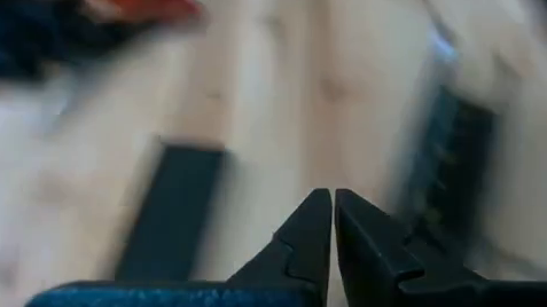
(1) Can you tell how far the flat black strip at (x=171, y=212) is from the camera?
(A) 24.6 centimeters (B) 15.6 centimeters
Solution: A
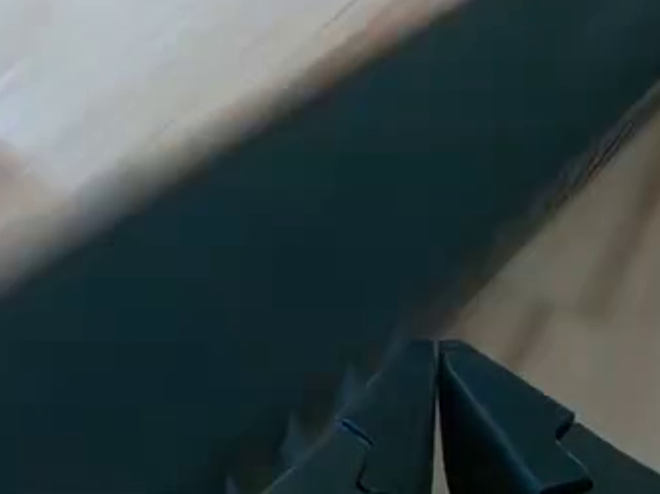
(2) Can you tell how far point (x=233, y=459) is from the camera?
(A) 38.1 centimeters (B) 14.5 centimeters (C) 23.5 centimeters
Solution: B
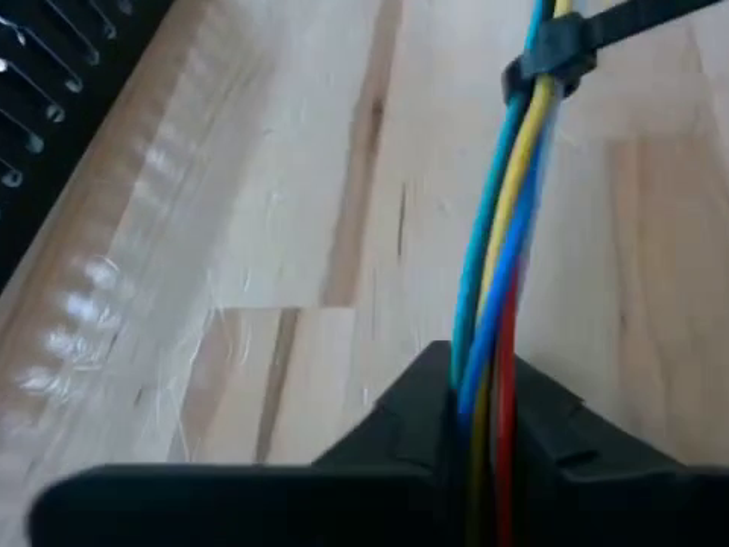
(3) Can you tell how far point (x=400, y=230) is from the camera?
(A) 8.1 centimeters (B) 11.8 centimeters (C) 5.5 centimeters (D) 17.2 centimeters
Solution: B
